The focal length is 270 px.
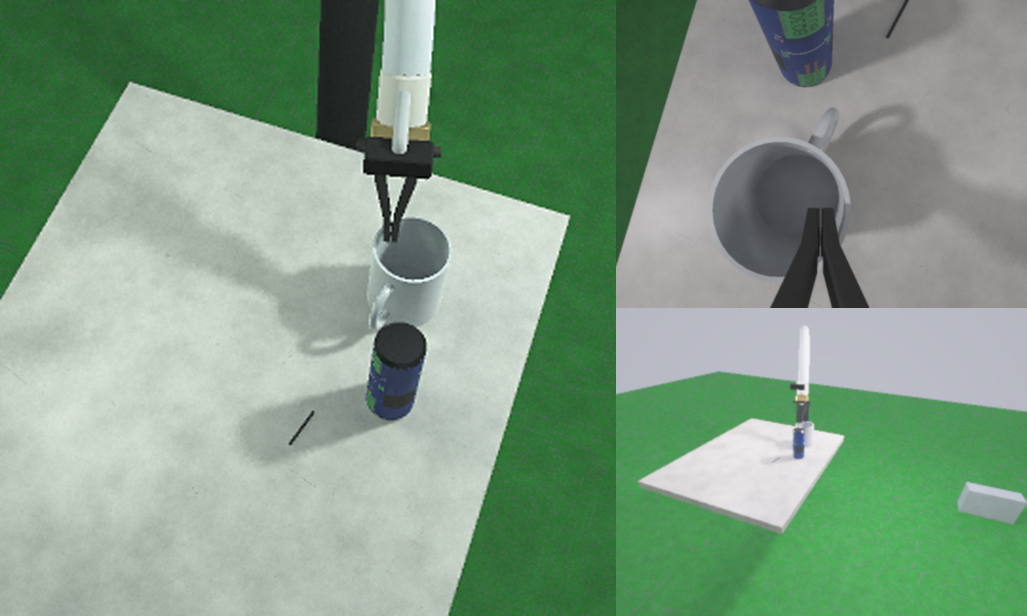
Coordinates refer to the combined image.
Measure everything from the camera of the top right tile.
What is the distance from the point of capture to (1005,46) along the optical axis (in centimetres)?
27.3

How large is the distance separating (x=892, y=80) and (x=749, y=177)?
0.167 m

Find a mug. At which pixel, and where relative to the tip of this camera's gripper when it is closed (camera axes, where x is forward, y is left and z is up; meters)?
[776, 199], offset (0.104, 0.043, -0.004)

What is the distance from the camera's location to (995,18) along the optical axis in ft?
0.904

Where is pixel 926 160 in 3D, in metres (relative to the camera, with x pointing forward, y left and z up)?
(0.266, -0.102, -0.007)

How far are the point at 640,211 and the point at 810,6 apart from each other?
0.250 m

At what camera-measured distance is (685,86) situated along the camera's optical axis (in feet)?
0.911

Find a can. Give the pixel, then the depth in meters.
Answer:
[798, 36], 0.173 meters

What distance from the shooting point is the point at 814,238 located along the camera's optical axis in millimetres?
132

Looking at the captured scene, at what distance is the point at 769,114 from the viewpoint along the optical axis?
10.75 inches

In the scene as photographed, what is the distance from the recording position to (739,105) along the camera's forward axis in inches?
10.81

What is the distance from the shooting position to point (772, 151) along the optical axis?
0.689 ft

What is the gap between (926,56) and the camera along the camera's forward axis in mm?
274

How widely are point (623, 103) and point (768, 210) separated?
3.648 feet

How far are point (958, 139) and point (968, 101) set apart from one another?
0.040 metres

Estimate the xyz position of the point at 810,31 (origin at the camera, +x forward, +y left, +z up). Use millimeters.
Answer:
(170, 7, 77)
